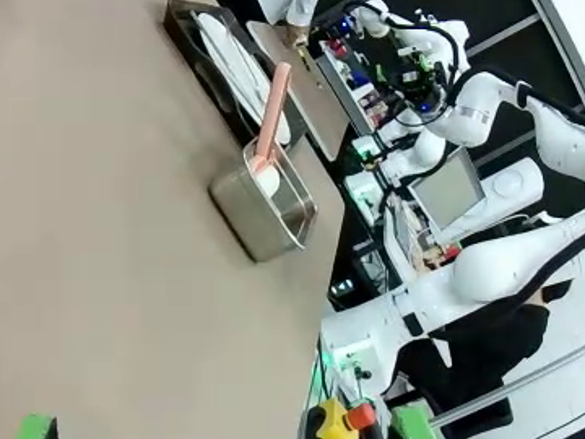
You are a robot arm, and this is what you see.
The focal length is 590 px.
(1) what depth is point <223, 379> at
Give it in inches. Answer in a sentence.
Solution: From the lens, point <223, 379> is about 18 in away.
(2) Estimate depth: point <580, 249>. Give it in inches. Answer in a sentence.
Solution: The estimated depth of point <580, 249> from the camera is 39 in.
(3) Checking: how far is point <223, 379> from point <397, 247>? Give it in inches. Answer in a sentence.
Solution: The vector from point <223, 379> to point <397, 247> has a length of 76 in.
(4) whats closer to the camera point <303, 145> or point <294, 337>
Answer in a sentence.
Solution: Looking at point <303, 145> and point <294, 337>, the camera sits closer to point <294, 337>.
(5) Calculate the distance from point <294, 337> to point <580, 249>. Give it in inches. Answer in a sentence.
Solution: The Euclidean distance from point <294, 337> to point <580, 249> measures 24 in.
(6) How far do you reckon point <431, 69> is from point <285, 368>? Give it in inches. Answer in a sentence.
Solution: Going straight from point <431, 69> to point <285, 368> covers 32 in.
(7) Determine whether point <431, 69> is positioned farther from the camera than point <397, 247>. Write 1 for yes and 0 for no.
Solution: 0
